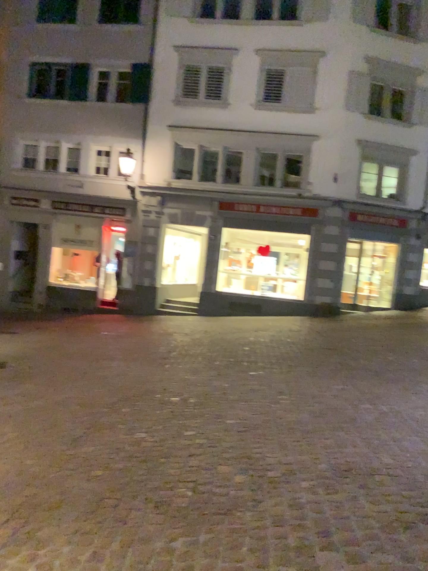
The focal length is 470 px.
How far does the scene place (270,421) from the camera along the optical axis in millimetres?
4086

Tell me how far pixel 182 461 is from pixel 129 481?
0.43 metres

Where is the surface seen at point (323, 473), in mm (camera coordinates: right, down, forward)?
(695, 1223, 2988)

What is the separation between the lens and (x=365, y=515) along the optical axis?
2.44 m

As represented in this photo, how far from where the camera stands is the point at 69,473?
10.1ft

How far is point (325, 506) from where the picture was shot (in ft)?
8.35

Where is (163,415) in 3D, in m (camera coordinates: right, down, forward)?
(-0.46, 1.23, 4.30)

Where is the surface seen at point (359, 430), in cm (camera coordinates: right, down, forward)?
(117, 122, 380)

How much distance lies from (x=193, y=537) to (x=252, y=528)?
0.29m

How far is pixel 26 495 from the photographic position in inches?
109

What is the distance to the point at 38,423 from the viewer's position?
4.07 metres

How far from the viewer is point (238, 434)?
3.76 m

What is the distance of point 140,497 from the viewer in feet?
8.87

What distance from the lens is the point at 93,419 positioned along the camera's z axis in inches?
164
